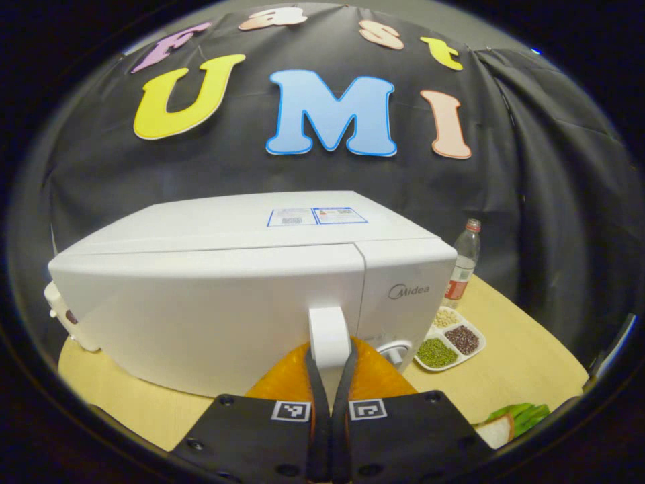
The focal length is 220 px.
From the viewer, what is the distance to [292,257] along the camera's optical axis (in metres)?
0.121

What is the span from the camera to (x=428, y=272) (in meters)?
0.130

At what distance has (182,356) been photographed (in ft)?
0.438

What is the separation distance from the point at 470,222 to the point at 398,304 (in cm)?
32.2

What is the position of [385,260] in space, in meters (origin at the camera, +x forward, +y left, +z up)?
(0.122, -0.037, -0.012)

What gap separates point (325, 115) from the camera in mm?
477

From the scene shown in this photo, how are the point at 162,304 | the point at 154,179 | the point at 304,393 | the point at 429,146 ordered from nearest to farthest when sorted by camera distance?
the point at 304,393
the point at 162,304
the point at 154,179
the point at 429,146

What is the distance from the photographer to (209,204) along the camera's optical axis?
26.0 cm

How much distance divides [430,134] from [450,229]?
0.362 m

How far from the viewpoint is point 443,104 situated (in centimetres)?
49.5

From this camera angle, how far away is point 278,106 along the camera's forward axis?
44.5 centimetres

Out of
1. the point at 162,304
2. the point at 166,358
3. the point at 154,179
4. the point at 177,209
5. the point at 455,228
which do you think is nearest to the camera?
the point at 162,304

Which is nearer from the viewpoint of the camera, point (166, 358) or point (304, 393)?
point (304, 393)

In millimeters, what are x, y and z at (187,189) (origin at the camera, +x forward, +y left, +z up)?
(450, 340, 153)

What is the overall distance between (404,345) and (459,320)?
0.994 feet

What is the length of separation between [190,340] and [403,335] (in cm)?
17.4

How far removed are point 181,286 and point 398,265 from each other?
0.133m

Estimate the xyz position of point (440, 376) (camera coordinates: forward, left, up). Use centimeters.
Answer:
(24.8, -19.5, -25.3)

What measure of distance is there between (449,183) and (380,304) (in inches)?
25.34

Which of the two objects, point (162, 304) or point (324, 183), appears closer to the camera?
point (162, 304)

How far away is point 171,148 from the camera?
15.70 inches

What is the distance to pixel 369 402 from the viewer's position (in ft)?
0.198

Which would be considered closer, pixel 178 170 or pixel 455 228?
pixel 178 170
